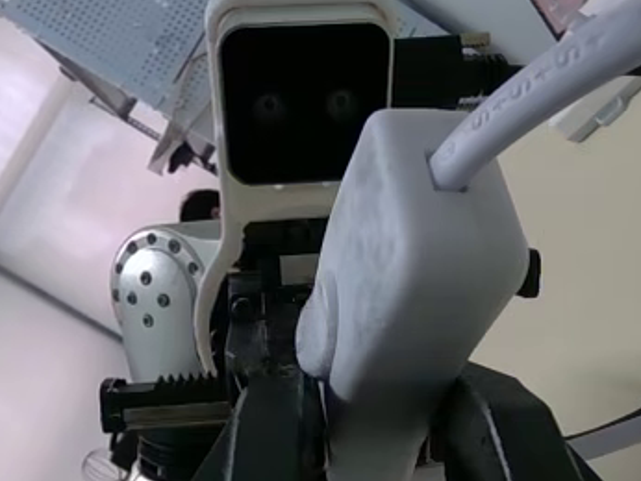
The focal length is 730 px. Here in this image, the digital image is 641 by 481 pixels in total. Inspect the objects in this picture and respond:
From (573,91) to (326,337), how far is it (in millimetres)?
39

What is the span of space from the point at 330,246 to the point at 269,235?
11.0 centimetres

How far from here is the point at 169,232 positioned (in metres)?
0.327

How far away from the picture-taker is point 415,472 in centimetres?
10.3

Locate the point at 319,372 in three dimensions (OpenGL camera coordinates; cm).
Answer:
(0.0, -1.7, -9.2)

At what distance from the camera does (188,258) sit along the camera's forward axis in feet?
1.028

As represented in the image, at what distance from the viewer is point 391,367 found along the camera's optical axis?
8.2cm

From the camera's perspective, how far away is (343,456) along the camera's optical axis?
9.7 centimetres

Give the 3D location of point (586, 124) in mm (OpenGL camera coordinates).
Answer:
(199, 86, -565)

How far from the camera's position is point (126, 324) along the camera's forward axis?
323mm

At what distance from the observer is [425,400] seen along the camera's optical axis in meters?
0.088

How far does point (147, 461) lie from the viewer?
0.979ft

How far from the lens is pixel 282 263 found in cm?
19.4

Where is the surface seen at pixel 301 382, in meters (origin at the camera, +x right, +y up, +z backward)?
(-0.002, -0.016, -0.081)
